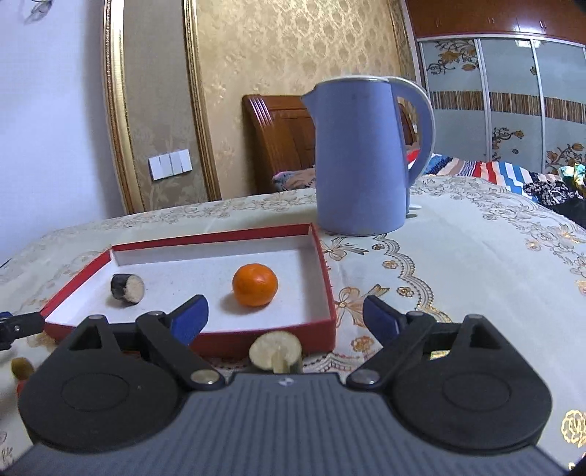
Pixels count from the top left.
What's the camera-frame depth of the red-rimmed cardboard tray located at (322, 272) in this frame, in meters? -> About 0.261 meters
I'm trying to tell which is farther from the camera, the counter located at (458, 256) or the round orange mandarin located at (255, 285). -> The counter
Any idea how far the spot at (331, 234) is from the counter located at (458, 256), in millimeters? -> About 189 millimeters
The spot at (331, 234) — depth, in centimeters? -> About 40.8 centimeters
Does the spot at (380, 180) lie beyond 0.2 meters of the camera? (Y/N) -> Y
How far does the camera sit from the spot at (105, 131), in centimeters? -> About 86.8 centimeters
